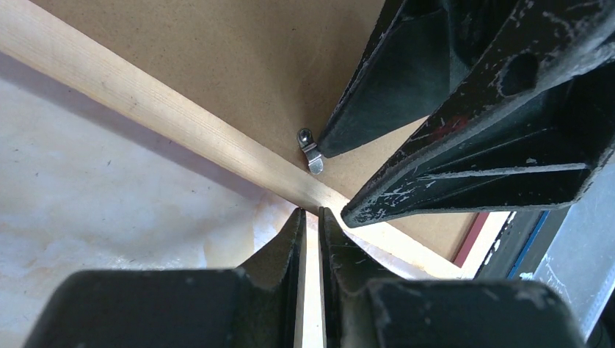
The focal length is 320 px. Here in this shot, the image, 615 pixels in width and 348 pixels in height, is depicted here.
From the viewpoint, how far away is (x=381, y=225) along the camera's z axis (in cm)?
18.3

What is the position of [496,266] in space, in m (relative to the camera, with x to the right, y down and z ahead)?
(0.194, 0.095, 0.320)

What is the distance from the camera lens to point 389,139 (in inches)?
7.09

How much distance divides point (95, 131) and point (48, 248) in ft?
0.147

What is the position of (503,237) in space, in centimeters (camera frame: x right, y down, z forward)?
(19.7, 6.4, 31.3)

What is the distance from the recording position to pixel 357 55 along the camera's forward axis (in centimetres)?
15.2

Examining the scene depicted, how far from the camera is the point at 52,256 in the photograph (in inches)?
4.46

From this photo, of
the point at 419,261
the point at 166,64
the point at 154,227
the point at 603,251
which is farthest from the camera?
the point at 603,251

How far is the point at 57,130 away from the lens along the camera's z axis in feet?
0.346

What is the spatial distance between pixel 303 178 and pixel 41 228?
97 mm

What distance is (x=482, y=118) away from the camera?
7.5 cm

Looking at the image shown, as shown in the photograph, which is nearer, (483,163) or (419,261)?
(483,163)

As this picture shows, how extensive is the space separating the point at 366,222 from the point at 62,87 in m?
0.115

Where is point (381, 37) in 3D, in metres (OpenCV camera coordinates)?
(0.027, -0.049, 0.112)

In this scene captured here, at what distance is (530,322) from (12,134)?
13.6 centimetres

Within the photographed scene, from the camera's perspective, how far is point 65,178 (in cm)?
11.0

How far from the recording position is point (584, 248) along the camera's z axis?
0.458 meters

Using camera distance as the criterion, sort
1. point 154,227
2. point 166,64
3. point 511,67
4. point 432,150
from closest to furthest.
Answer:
point 511,67, point 432,150, point 166,64, point 154,227

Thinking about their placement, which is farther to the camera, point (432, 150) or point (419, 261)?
point (419, 261)

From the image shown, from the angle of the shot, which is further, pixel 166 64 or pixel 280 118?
pixel 280 118

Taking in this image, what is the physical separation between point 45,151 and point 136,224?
3.9 cm

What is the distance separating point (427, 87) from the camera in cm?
13.1

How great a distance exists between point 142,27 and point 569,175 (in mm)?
145
